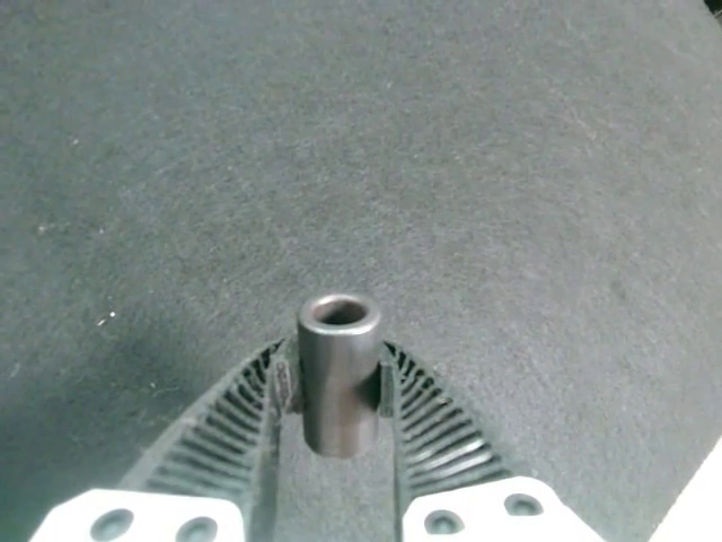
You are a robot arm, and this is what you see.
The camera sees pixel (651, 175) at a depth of 26 centimeters.
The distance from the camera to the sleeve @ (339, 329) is 11 centimeters.
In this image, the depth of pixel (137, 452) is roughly 15 centimeters.
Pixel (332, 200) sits 19 centimeters from the camera.
